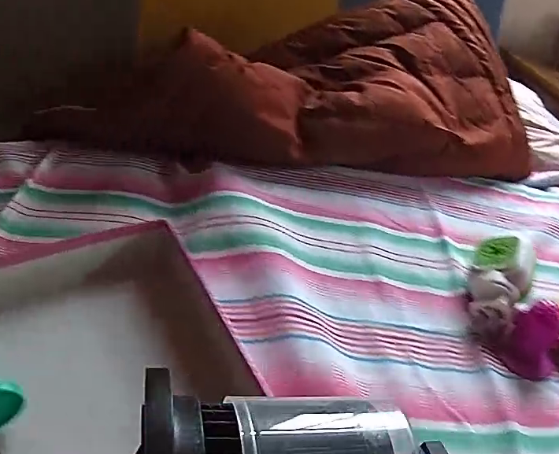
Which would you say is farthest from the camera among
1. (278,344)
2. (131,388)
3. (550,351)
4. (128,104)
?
(128,104)

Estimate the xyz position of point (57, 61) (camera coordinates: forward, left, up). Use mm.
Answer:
(853, 433, 345)

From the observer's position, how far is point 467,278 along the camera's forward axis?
13.24 inches

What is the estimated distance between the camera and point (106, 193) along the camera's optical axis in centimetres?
36.7

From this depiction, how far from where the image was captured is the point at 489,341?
30.8 cm

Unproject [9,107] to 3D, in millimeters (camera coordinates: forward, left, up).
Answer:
(877, 554, 273)

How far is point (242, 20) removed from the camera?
0.869 metres

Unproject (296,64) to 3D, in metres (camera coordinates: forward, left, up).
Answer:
(0.627, -0.021, 0.220)

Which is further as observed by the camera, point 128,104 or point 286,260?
point 128,104

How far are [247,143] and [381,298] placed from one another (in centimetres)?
17.9

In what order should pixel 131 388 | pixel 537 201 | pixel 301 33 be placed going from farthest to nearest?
1. pixel 301 33
2. pixel 537 201
3. pixel 131 388

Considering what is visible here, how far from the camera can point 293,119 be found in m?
0.430

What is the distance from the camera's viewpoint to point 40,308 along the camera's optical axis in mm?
263

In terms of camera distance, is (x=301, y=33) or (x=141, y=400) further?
(x=301, y=33)

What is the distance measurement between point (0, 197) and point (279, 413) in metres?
0.341

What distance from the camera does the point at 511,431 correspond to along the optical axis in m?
0.244

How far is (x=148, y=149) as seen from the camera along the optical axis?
42.2 centimetres

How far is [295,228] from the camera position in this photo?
0.364 meters

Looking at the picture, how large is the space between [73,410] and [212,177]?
0.225 meters

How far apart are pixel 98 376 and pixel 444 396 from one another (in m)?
0.198

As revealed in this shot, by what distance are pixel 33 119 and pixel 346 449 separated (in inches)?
18.70

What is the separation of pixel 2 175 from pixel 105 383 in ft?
0.803

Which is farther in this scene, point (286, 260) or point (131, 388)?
point (286, 260)
